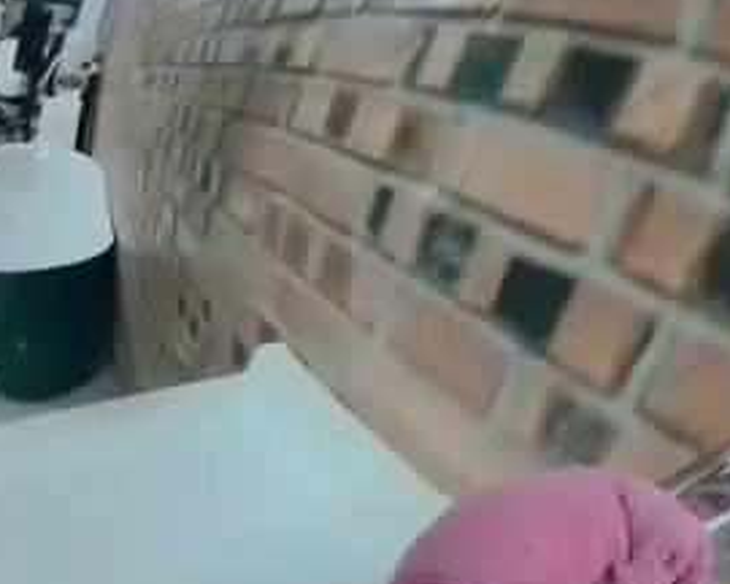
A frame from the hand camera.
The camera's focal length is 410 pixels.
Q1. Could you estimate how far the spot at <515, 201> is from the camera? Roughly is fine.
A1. The image puts the spot at <515, 201> at a depth of 227 millimetres.

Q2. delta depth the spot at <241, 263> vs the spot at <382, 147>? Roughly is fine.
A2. The distance from the camera to the spot at <241, 263> exceeds that to the spot at <382, 147> by 215 millimetres.

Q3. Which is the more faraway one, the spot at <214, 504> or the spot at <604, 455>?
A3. Out of the spot at <214, 504> and the spot at <604, 455>, the one further from the camera is the spot at <214, 504>.

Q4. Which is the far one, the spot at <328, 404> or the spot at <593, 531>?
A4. Of the two, the spot at <328, 404> and the spot at <593, 531>, the farther is the spot at <328, 404>.

